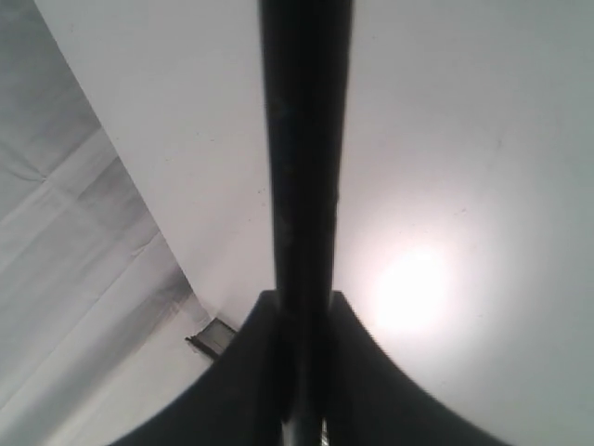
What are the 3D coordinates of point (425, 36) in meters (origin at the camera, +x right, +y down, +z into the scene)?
(0.042, -0.054, 0.150)

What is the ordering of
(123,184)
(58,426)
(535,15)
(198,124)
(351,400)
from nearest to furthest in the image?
1. (351,400)
2. (535,15)
3. (198,124)
4. (123,184)
5. (58,426)

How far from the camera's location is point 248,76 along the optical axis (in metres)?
0.226

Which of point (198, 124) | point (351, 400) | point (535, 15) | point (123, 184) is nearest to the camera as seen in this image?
point (351, 400)

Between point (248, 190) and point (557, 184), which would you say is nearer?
point (557, 184)

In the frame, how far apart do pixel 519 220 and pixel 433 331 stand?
5.84 inches

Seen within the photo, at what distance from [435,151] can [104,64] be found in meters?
0.243

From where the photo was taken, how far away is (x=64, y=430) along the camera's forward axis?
81.8cm

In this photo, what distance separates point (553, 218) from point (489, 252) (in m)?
0.042

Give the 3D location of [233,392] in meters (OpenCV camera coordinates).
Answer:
(-0.010, 0.030, 0.072)

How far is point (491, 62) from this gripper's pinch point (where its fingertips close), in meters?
0.098

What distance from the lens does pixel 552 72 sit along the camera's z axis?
133mm

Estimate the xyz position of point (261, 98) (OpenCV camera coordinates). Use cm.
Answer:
(-1.8, -5.3, 23.3)

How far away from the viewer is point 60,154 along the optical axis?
49.2 cm

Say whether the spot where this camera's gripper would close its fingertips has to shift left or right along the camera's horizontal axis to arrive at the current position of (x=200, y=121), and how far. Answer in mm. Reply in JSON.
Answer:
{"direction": "left", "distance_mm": 63}

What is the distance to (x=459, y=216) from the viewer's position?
20.5cm

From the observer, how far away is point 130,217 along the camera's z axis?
66.0 centimetres

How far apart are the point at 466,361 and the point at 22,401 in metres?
0.655

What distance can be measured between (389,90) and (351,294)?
0.211 m

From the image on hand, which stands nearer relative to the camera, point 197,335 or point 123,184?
point 123,184

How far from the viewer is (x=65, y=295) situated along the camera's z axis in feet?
2.068

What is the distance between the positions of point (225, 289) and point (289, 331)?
549 mm

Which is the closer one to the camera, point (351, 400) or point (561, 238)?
point (351, 400)

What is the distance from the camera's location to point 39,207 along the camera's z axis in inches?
19.98

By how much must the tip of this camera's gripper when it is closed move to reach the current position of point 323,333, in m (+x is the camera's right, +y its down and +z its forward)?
(0.004, -0.005, -0.027)

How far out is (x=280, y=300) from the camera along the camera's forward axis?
0.342ft

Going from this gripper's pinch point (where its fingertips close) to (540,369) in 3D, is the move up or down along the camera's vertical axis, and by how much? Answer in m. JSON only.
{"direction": "down", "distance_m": 0.062}
